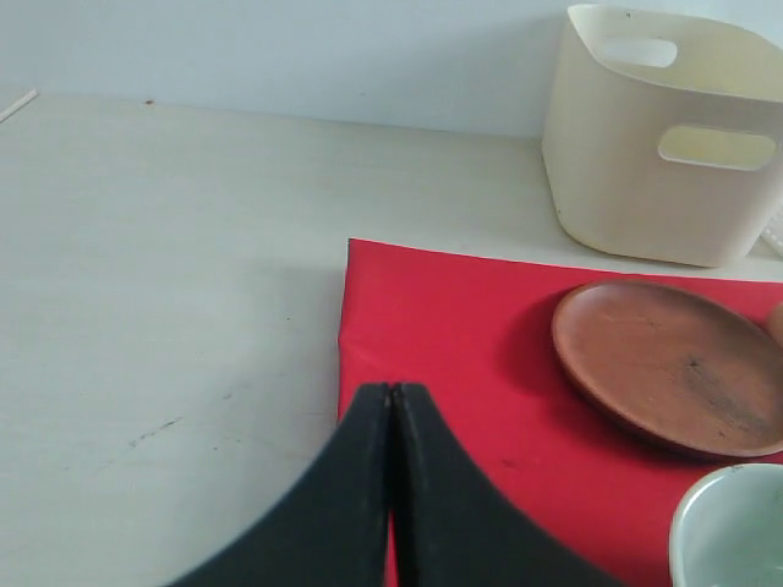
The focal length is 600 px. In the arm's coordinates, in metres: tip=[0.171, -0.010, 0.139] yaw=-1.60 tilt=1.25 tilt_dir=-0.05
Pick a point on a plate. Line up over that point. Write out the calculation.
Plate: at (680, 369)
Where the gripper would land: below the picture
Offset right in the picture ≈ 0.188 m
Offset up in the picture ≈ 0.174 m
Picture right, in the arm's axes = (cos(yaw), sin(yaw)) = (cos(-1.60), sin(-1.60)) = (-0.029, -1.000)
Picture up, in the arm's axes = (-sin(yaw), cos(yaw)) = (1.000, -0.029)
Move = offset right × picture right + offset up × picture up = 0.188 × (-0.029, -1.000) + 0.174 × (1.000, -0.029) = (0.169, -0.193) m
Goal = tip + move = (0.171, -0.010) + (0.169, -0.193) = (0.340, -0.203) m
Length of the move = √(0.169² + (-0.193)²) = 0.257 m
Lined up before moving (within 0.02 m)? 0.257 ≥ 0.02, so no
